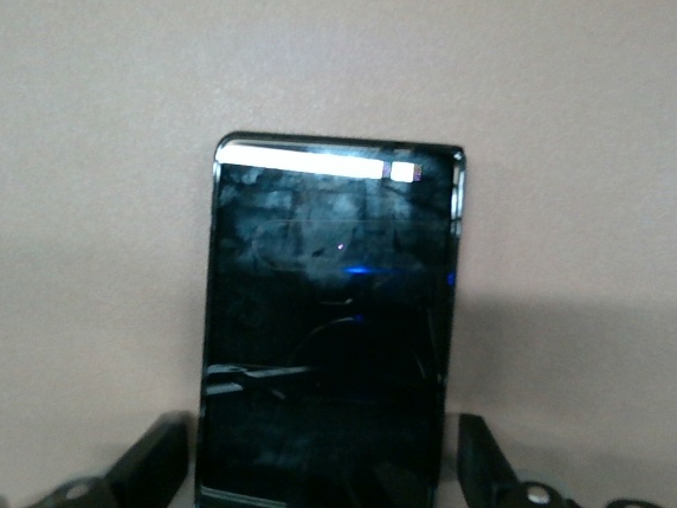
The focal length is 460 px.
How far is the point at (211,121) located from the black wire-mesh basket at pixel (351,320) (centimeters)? The camera can't see the black wire-mesh basket from here.
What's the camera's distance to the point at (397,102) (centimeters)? Depth: 13.8 centimeters.
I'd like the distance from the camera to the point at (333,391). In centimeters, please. About 13.1 centimeters from the camera.
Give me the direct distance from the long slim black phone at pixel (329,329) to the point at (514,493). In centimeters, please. I get 6.1 centimeters.
